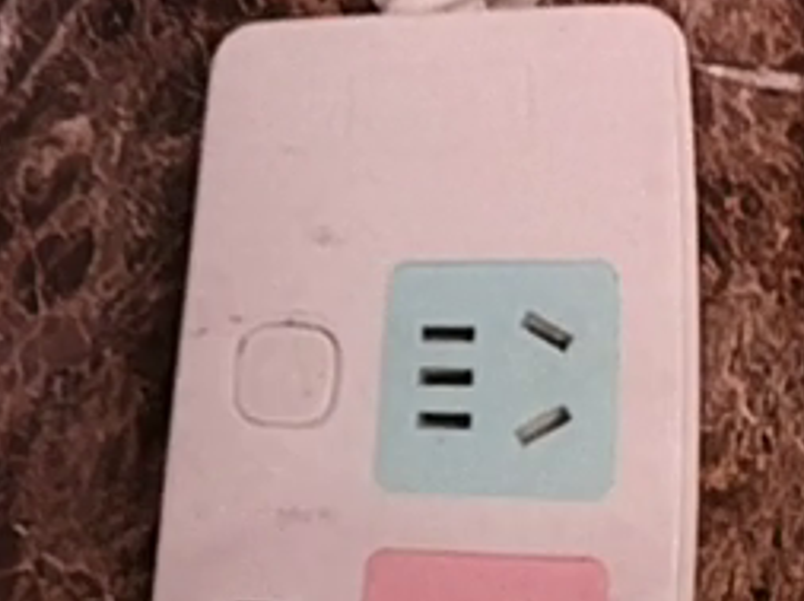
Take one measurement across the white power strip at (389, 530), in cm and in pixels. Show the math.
Real span: about 7.6 cm
Edges: (164, 510), (693, 558)
Apparent span = sqrt((693 - 164)^2 + (558 - 510)^2) = 531 px
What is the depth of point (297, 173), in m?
0.17
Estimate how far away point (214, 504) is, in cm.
15.8
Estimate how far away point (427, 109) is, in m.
0.17
